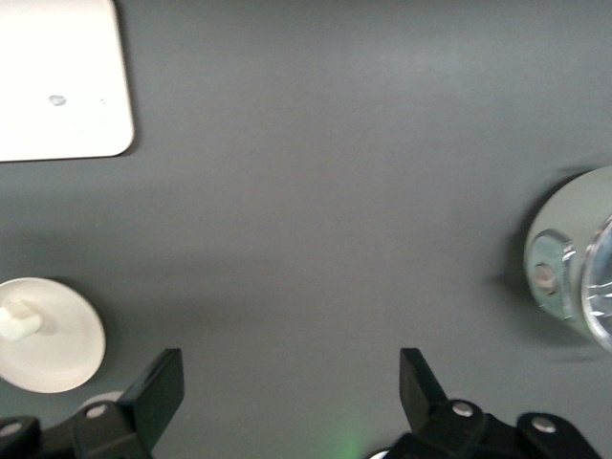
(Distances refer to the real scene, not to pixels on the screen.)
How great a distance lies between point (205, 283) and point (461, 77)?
0.481 m

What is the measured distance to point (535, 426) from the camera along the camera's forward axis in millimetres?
96

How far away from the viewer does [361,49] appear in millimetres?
500

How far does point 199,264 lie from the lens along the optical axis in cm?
57.3

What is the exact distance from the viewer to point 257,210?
1.813ft

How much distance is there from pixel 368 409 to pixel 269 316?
0.242m

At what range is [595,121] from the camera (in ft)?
1.714

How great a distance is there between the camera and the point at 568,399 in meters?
0.629

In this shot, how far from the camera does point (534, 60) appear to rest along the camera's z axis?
0.504m

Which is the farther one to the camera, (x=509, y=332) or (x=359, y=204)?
(x=509, y=332)

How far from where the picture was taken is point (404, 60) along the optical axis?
0.504 m

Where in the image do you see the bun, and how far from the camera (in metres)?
(20, 320), 0.558 metres

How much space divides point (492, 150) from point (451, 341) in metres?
0.308

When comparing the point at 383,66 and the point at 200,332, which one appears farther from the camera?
the point at 200,332

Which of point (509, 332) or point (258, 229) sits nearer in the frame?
point (258, 229)

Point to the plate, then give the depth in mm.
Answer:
(58, 355), 606 mm

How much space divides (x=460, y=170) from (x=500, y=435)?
1.614ft

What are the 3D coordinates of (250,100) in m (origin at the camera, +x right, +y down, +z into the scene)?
(-0.082, -0.182, 0.516)

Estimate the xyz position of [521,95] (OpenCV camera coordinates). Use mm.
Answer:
(299, -190, 514)
